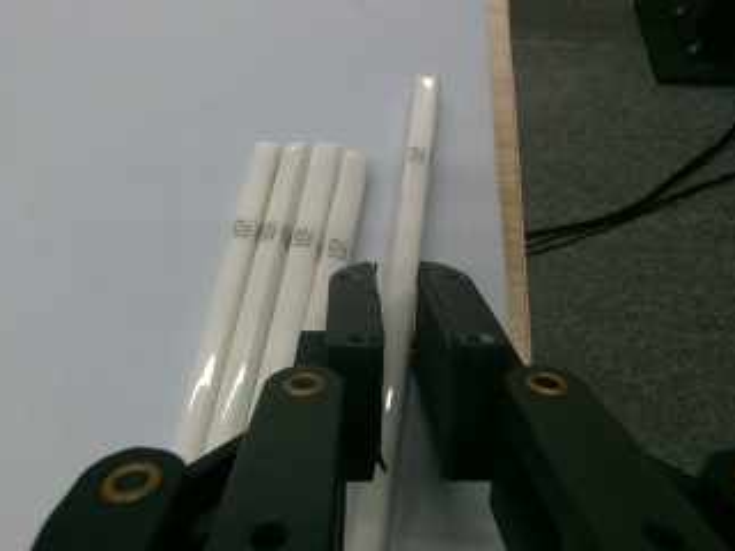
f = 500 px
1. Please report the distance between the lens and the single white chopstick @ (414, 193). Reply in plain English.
Approximately 13.4 centimeters.
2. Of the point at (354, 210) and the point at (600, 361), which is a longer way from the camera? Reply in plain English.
The point at (600, 361) is further.
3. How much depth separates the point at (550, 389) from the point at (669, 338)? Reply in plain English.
It's 77.5 centimeters farther away.
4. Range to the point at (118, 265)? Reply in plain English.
Estimated at 12.9 centimeters.
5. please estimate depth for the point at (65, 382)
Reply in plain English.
Roughly 11.4 centimeters from the viewpoint.
